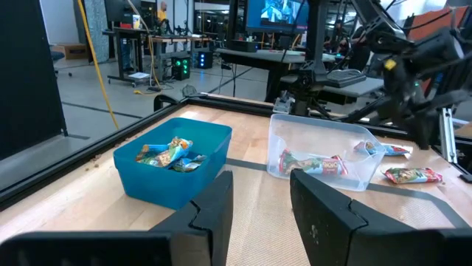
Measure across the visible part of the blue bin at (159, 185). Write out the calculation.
Physical span ≈ 20.0 cm
Edges: (125, 191), (231, 132)
Span in the image = √((231 − 125)² + (191 − 132)²) = 121 px
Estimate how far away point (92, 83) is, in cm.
394.6
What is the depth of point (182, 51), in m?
4.52
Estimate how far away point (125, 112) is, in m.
2.90
